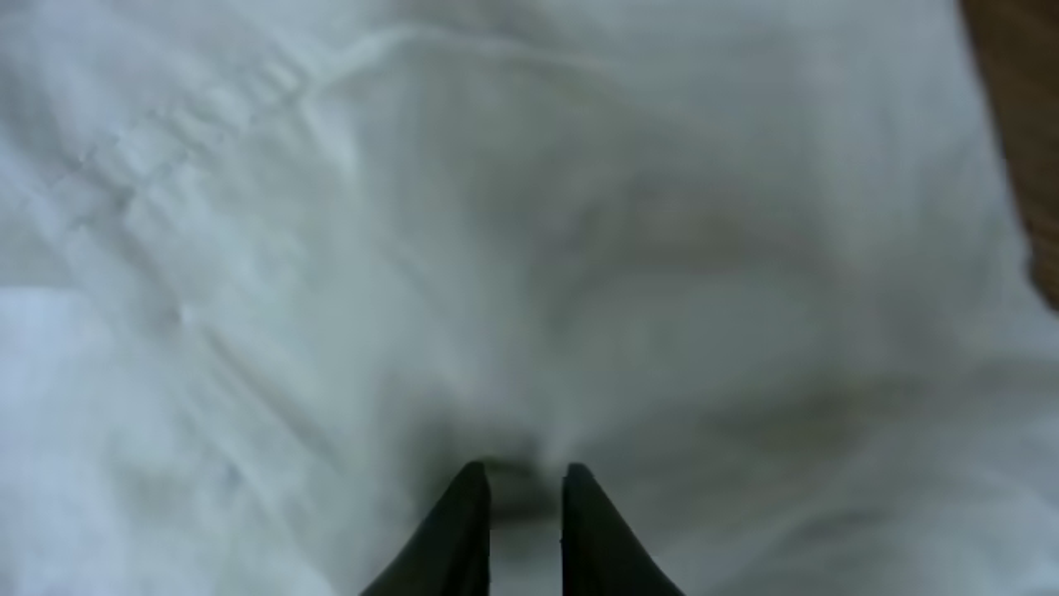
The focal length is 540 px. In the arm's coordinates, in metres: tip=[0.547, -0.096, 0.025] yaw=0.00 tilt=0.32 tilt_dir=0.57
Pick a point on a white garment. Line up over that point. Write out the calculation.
White garment: at (550, 232)
Where the gripper would land: (495, 418)
Offset right in the image ~ 0.012 m
Offset up in the image ~ 0.041 m
Image right, in the arm's axes = (cos(yaw), sin(yaw)) = (cos(0.00), sin(0.00)) = (1.000, 0.000)
Image up, in the arm's axes = (-sin(yaw), cos(yaw)) = (0.000, 1.000)
Move = offset right * image right + offset up * image up = 0.012 * (1.000, 0.000) + 0.041 * (0.000, 1.000) = (0.012, 0.041) m
New position = tip + move = (0.547, -0.096) + (0.012, 0.041) = (0.559, -0.055) m
Distance to move = sqrt(0.012**2 + 0.041**2) = 0.043 m
Lined up to begin with (within 0.02 m)? 0.043 >= 0.02, so no
